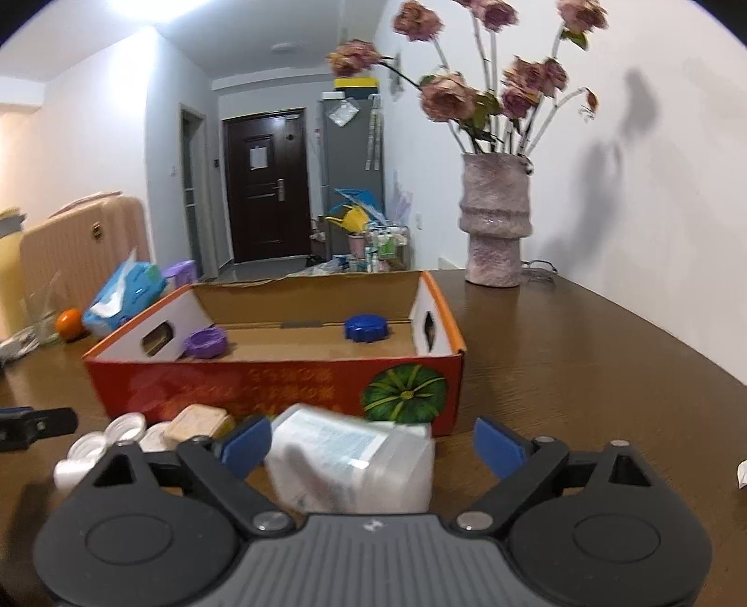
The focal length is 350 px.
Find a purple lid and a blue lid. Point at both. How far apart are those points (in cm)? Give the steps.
Purple lid: at (206, 342), depth ≈ 39.1 cm
Blue lid: at (368, 328), depth ≈ 40.7 cm
Offset in the image plane ≈ 20.0 cm
Depth offset = 40.7 - 39.1 = 1.6 cm
Straight-line distance = √(offset in the image plane² + depth offset²) = √(20.0² + 1.6²) = 20.1 cm
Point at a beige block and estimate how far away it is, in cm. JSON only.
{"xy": [199, 423], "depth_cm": 22.2}
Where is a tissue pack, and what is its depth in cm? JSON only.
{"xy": [124, 292], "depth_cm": 41.2}
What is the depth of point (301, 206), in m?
4.554
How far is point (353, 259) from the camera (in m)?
2.855
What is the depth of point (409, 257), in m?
2.195
